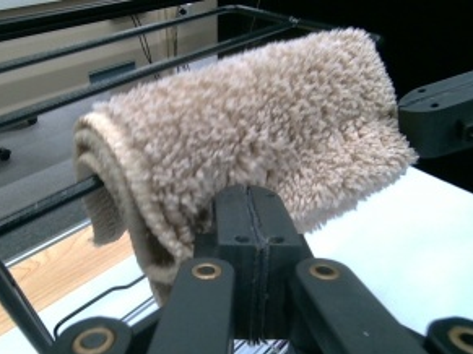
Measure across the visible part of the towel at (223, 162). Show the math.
True size ~ 12.8 cm
Endpoints: (91, 221), (393, 87)
Size in pixels = sqrt((393 - 91)**2 + (221 - 87)**2) = 330 px
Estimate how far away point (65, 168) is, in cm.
156.4
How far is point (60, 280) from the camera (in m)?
0.400
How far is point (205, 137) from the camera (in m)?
0.105
